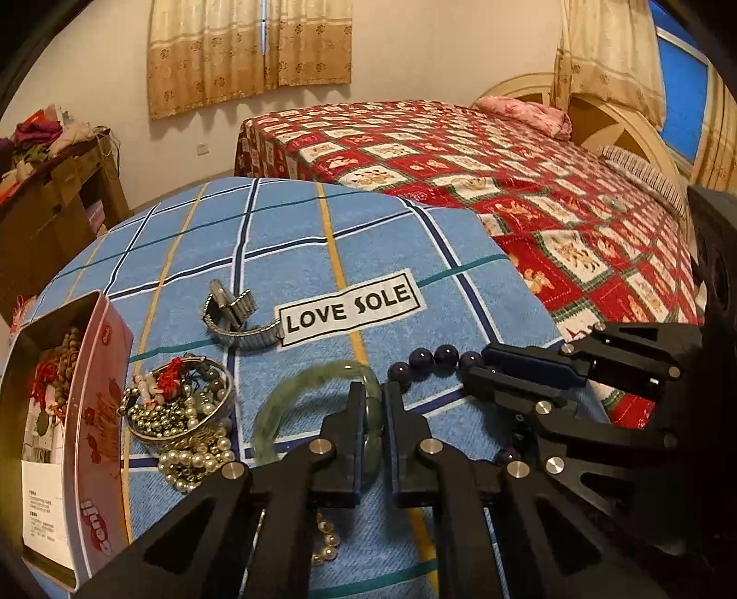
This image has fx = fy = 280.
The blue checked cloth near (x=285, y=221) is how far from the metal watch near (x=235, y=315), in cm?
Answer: 12.6 cm
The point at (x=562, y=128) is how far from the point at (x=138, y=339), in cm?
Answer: 207.5 cm
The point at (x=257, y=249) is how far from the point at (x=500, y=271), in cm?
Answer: 19.0 cm
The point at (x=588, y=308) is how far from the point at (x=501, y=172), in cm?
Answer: 31.8 cm
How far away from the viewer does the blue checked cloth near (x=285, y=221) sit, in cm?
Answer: 24.4 cm
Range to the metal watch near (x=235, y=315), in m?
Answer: 0.154 m
